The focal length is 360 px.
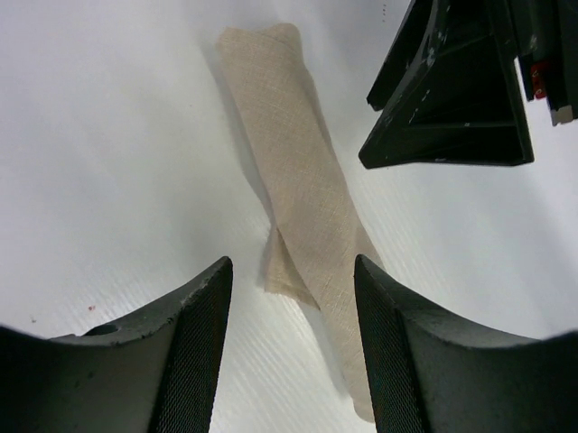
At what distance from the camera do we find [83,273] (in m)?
0.201

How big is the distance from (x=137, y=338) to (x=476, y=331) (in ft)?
0.232

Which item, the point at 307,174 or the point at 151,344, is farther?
the point at 307,174

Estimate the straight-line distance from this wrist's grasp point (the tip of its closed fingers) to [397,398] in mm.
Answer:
73

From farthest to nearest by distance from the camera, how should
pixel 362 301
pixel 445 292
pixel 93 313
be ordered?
pixel 445 292
pixel 93 313
pixel 362 301

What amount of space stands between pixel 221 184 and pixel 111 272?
0.272ft

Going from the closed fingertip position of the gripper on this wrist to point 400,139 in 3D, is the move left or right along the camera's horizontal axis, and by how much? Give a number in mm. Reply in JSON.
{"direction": "right", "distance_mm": 54}

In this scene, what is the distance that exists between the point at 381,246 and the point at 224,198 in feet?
0.381

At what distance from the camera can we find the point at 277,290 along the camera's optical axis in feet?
0.762

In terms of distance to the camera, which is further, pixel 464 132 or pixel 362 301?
pixel 464 132

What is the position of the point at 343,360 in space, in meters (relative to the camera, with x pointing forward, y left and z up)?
(0.243, -0.034, -0.098)

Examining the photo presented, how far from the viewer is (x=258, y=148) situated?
0.709 feet

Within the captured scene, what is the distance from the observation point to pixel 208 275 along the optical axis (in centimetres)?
12.1

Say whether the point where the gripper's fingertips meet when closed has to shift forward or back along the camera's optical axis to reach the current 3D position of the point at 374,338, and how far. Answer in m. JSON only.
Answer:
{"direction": "back", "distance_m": 0.037}

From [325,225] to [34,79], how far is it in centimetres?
18.9

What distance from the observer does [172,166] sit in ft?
0.710

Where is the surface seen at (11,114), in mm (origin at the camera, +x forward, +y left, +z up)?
(194, 156, 58)

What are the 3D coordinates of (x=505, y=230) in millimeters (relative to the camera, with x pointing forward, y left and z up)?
(288, -173, -10)

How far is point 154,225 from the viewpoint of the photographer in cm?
21.3

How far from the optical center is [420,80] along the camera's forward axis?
144 millimetres

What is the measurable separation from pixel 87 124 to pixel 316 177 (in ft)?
0.454

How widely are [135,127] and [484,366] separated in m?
0.217

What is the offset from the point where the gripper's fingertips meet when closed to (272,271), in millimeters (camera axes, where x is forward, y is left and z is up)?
(83, 13, -17)

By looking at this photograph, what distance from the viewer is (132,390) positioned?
0.060 metres

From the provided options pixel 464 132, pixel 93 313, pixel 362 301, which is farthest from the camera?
pixel 93 313

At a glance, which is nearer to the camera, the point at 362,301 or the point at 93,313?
the point at 362,301

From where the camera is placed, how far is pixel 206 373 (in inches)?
4.21
